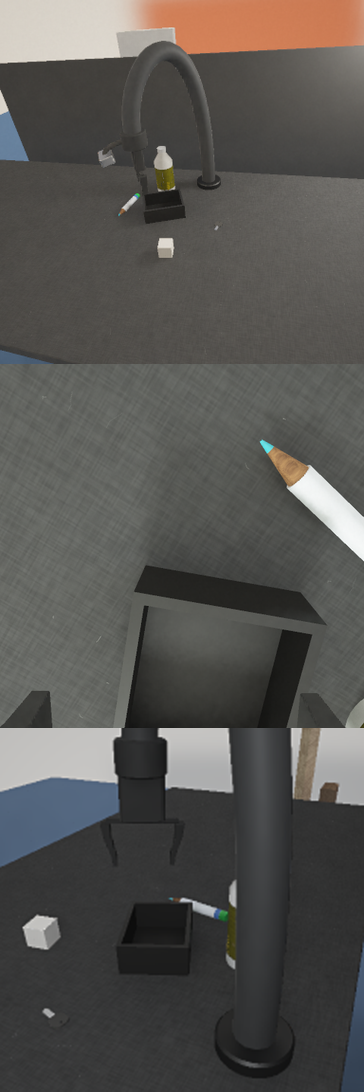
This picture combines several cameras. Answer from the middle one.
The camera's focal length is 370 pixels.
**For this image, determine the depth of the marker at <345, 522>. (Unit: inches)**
8.3

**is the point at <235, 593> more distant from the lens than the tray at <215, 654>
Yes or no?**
No.

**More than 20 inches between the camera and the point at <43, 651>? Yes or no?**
No.

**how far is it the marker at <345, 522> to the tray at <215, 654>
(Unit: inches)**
4.6

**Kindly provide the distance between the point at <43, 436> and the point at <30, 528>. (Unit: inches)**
2.3

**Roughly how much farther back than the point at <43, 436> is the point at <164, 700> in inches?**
1.4

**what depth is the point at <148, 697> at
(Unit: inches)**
10.1

